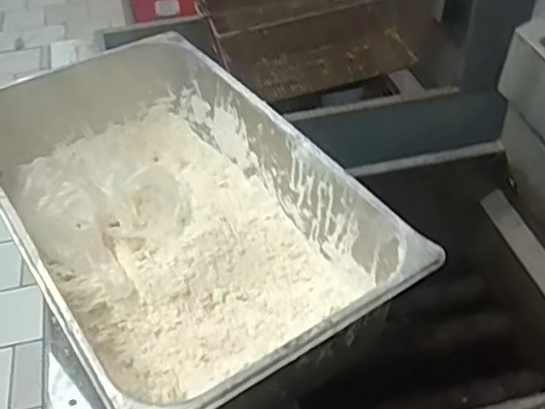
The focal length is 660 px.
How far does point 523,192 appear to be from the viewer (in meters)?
0.901

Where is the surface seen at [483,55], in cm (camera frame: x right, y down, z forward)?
(31.6, -22.4, 99.4)

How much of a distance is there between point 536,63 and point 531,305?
0.395m

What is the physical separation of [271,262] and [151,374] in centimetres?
18.4

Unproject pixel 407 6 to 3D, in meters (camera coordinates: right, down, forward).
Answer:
(0.200, -0.294, 0.976)

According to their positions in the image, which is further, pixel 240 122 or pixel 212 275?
pixel 240 122

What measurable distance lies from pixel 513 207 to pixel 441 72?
25.0 centimetres

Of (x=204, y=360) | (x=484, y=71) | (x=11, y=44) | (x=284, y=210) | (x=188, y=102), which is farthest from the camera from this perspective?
(x=11, y=44)

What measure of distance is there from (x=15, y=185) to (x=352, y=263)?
0.399 meters

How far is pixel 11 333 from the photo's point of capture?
5.626ft

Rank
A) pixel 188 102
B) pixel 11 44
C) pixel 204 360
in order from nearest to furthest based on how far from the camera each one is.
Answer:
pixel 204 360
pixel 188 102
pixel 11 44

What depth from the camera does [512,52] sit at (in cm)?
77.1

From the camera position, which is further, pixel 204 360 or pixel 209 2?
pixel 209 2

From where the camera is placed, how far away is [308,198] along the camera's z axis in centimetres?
74.8

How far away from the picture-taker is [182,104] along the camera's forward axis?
90.4 centimetres

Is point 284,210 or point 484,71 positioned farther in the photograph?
point 484,71

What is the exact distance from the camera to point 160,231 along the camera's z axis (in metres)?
0.772

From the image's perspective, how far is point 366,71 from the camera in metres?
1.025

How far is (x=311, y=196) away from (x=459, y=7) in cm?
40.6

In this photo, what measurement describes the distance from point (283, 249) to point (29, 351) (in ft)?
3.782

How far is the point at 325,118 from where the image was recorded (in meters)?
0.990

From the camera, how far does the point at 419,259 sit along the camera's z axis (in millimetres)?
598

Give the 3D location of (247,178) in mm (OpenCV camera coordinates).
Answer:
(-31, -33, 831)
